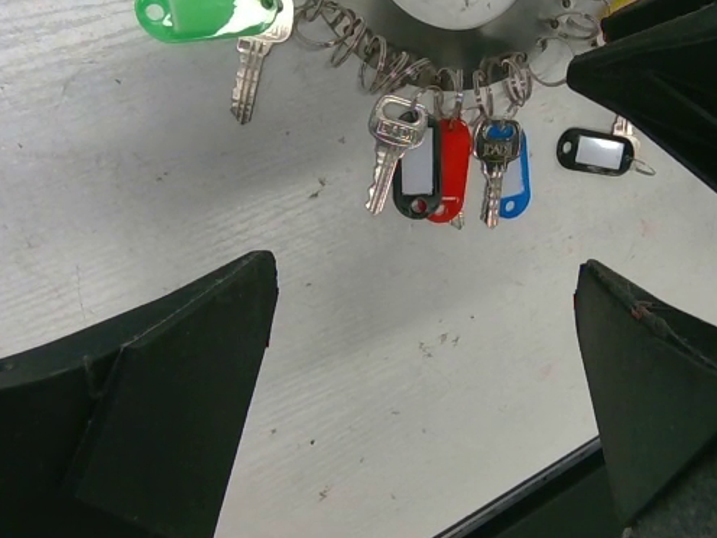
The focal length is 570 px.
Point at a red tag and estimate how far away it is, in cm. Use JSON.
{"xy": [456, 135], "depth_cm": 25.8}
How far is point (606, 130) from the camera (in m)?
0.30
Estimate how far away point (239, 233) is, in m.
0.23
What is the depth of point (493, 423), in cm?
31.6
